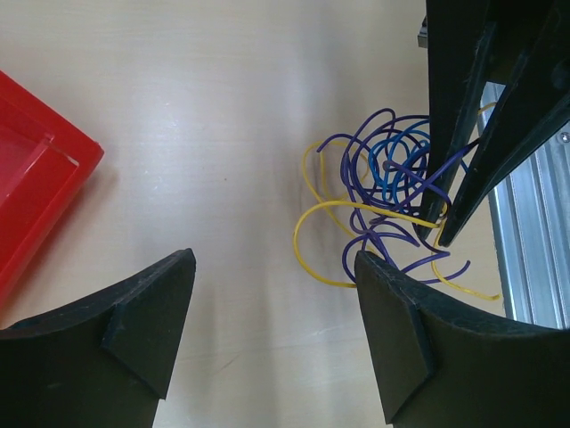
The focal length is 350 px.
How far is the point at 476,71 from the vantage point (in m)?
0.113

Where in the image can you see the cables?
(388, 192)

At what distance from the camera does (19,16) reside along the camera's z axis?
223 mm

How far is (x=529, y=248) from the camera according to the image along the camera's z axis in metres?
0.280

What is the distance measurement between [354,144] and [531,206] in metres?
0.162

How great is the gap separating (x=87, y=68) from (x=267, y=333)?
0.211 meters

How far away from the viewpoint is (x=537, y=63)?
0.100 m

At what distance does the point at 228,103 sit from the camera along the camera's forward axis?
245 mm

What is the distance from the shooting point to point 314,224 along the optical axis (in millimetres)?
245

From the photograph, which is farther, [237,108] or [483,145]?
[237,108]

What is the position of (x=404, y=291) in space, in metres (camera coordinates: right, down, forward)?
(0.033, 0.020, 0.098)

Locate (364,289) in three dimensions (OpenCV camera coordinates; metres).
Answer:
(0.031, 0.028, 0.139)

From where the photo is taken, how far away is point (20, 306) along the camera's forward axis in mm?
198

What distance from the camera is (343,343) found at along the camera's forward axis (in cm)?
23.5

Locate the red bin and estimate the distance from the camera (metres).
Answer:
(36, 178), 0.175 metres

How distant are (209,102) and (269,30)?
0.075 metres

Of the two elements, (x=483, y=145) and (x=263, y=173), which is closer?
(x=483, y=145)

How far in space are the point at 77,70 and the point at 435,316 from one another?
25.5cm
